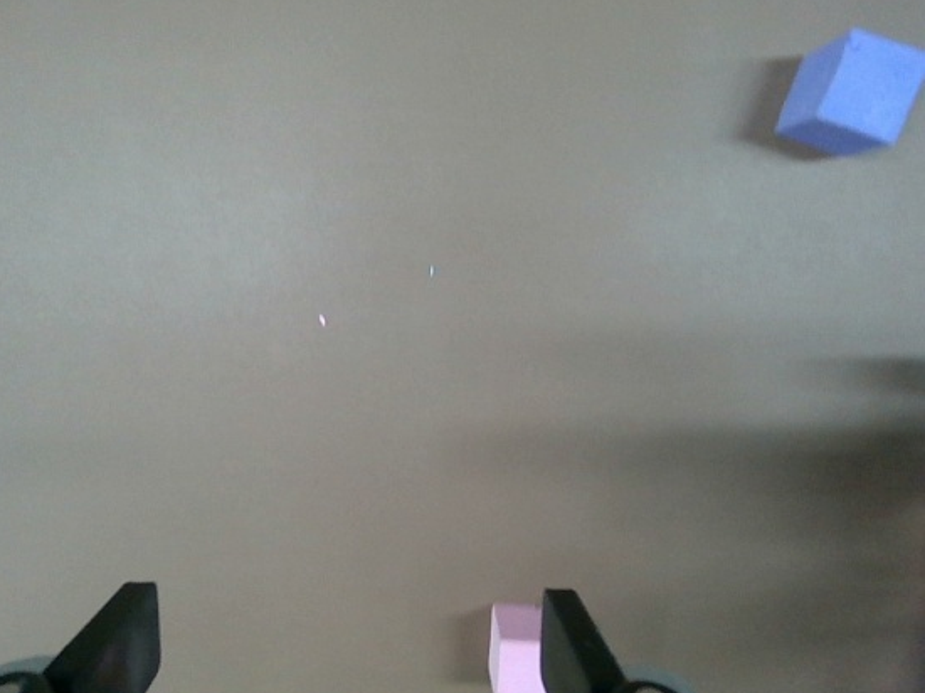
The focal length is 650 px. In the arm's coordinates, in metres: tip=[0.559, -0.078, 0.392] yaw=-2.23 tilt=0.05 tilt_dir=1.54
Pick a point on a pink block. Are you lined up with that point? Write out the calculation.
Pink block: pixel (515, 621)
Going straight down, the gripper lands at: (398, 394)
Error right in the picture ~ 0.098 m
Error up in the picture ~ -0.198 m
Picture right, in the arm's axes = (cos(yaw), sin(yaw)) = (cos(-2.23), sin(-2.23)) = (-0.612, -0.790)
Picture up, in the arm's axes = (-sin(yaw), cos(yaw)) = (0.790, -0.612)
Move = error right * picture right + error up * picture up = 0.098 * (-0.612, -0.790) + (-0.198) * (0.790, -0.612) = (-0.216, 0.044) m
New position = tip + move = (0.559, -0.078) + (-0.216, 0.044) = (0.343, -0.034) m
Distance to move = sqrt((-0.216)**2 + 0.044**2) = 0.220 m
Lined up (within 0.02 m)? 0.220 >= 0.02, so no
